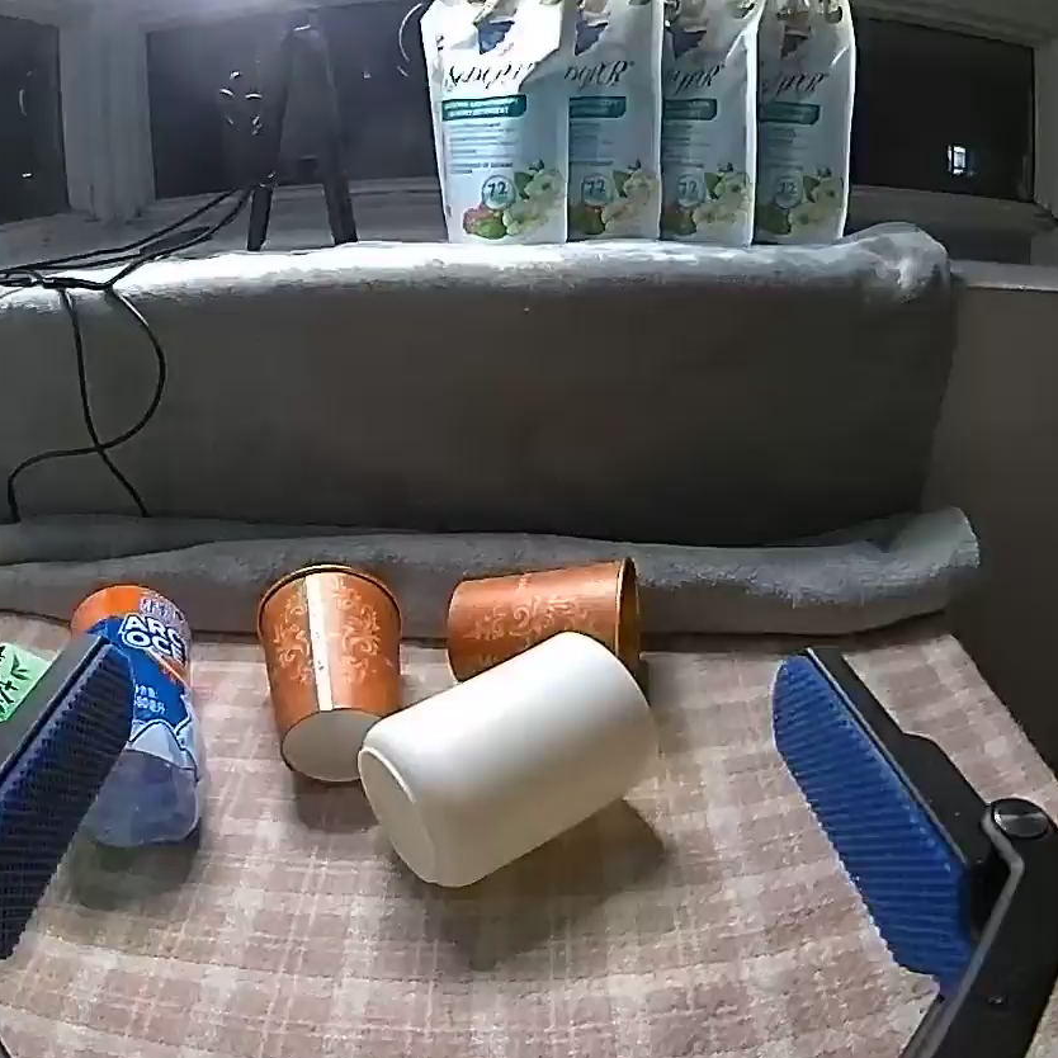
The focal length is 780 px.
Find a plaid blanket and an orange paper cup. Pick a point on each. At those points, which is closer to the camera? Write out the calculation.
Plaid blanket: pixel (298, 1053), depth: about 18.8 cm
Orange paper cup: pixel (326, 618), depth: about 33.3 cm
Comparison: 18.8 < 33.3
Closer: plaid blanket
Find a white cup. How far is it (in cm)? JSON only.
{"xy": [502, 761], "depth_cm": 24.6}
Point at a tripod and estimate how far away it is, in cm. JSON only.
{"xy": [255, 102], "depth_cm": 44.6}
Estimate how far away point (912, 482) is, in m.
0.415
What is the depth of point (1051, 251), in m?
1.034
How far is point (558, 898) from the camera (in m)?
0.250
